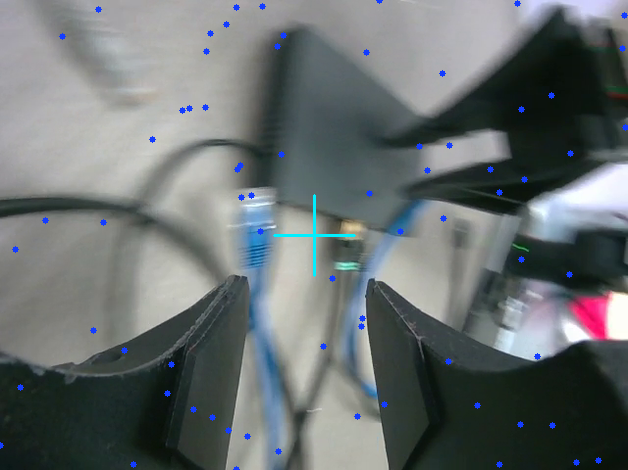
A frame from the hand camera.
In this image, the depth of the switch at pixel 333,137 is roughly 23.6 cm.
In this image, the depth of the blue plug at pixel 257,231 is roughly 21.3 cm.
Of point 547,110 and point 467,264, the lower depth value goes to point 547,110.
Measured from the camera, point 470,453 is 6.1 cm away.
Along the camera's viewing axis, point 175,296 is 20.0 cm out.
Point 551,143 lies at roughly 20.3 cm from the camera.
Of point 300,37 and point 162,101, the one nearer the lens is point 162,101.
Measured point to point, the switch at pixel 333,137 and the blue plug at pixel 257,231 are 7.6 cm apart.
